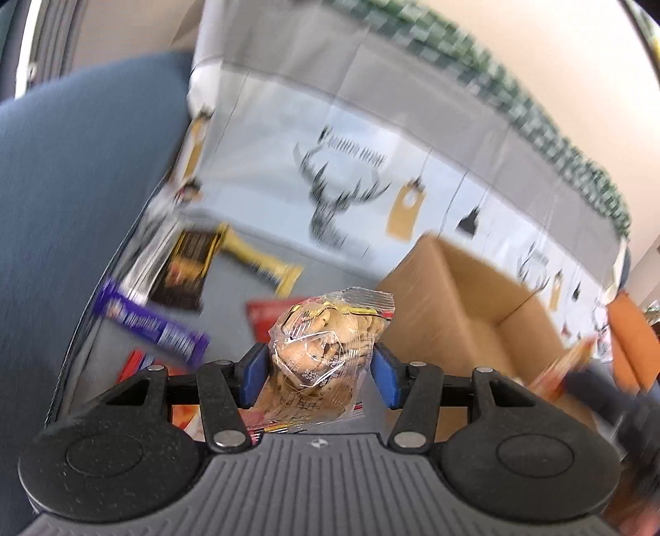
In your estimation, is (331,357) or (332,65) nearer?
(331,357)

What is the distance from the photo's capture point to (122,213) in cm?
24.5

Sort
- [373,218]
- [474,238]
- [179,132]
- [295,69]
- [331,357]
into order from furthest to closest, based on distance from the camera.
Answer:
[474,238]
[373,218]
[295,69]
[179,132]
[331,357]

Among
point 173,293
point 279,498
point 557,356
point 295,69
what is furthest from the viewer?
point 295,69

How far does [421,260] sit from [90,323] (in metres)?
0.37

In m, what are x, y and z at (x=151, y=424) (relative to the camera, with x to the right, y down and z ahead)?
(-0.041, 0.036, 0.059)

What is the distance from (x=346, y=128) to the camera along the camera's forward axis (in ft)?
1.65

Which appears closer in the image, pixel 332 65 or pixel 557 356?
pixel 557 356

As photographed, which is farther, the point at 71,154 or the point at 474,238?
the point at 474,238

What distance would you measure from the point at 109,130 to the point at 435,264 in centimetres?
36.4

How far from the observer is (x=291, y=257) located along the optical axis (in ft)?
1.42

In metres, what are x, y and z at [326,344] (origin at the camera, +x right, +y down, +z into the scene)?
(0.002, 0.031, 0.138)

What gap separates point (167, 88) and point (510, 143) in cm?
69.0

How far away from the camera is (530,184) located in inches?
24.52

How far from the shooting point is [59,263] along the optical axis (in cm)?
14.1

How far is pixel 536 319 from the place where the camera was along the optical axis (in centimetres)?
44.2

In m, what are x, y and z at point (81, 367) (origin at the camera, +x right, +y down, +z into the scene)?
(-0.197, 0.076, 0.187)

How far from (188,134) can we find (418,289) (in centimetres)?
36.1

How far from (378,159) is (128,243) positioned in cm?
44.0

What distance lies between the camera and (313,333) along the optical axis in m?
0.14

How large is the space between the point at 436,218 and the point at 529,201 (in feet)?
0.99

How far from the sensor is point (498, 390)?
77 millimetres

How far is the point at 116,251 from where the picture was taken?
257 mm
